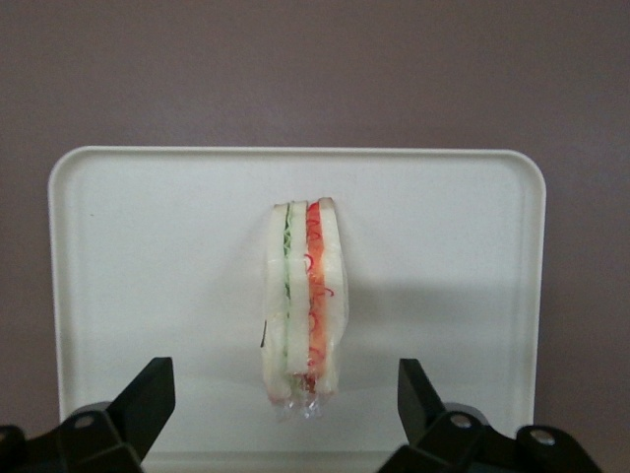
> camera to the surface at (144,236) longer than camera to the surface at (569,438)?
Yes
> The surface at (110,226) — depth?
296 millimeters
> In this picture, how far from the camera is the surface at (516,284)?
304 millimeters
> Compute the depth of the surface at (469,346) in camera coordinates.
308 millimeters
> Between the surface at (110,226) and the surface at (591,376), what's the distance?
406 millimeters
